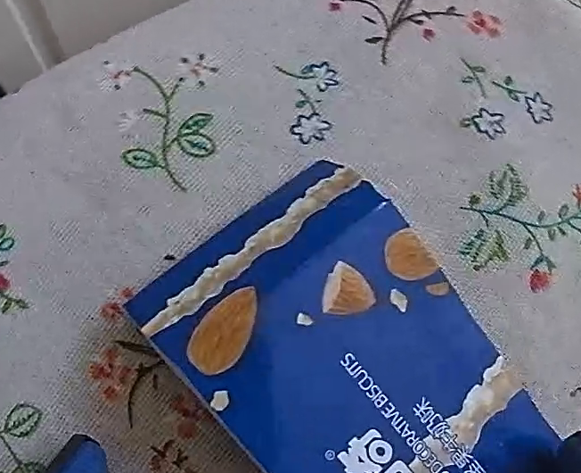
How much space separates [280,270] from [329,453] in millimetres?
35

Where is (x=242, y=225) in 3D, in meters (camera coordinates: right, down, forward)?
(-0.010, -0.002, 0.116)

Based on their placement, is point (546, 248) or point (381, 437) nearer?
point (381, 437)

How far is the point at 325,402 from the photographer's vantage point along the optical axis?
9.7cm

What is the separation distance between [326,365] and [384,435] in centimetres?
1.7

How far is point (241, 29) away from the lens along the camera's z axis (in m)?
0.140

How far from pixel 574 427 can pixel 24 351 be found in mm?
132

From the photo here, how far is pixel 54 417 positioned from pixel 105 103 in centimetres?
7.6

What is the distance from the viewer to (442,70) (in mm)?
141

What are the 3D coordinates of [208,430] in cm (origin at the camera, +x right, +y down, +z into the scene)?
(-1.8, 4.1, 11.2)

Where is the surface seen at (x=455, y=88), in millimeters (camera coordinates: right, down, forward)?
(44, -40, 140)

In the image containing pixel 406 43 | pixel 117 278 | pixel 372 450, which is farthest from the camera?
pixel 406 43

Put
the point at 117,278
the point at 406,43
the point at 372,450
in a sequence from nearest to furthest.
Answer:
1. the point at 372,450
2. the point at 117,278
3. the point at 406,43

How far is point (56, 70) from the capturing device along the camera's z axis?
13.4cm

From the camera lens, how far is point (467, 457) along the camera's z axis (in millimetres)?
98

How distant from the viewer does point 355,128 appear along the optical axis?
0.134 meters

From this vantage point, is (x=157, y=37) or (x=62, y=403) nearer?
(x=62, y=403)

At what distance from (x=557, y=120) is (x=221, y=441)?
121mm

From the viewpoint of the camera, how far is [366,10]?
0.144 m

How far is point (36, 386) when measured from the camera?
111 millimetres

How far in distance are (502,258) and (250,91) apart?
74mm

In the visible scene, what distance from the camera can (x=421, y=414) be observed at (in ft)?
0.322
